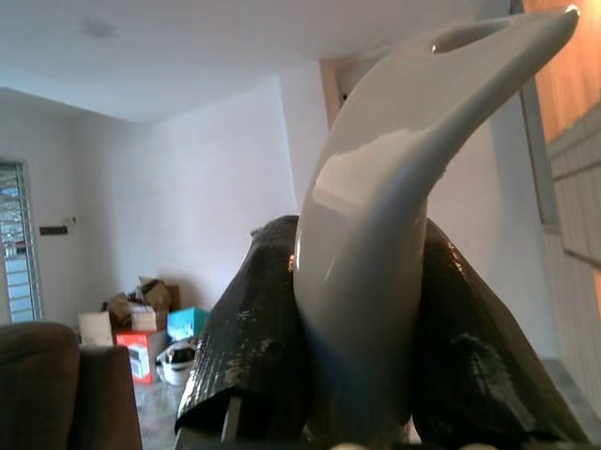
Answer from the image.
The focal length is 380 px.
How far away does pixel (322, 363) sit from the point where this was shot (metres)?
0.061
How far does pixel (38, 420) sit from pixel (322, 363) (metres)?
0.961
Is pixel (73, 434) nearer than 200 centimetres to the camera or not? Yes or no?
Yes.
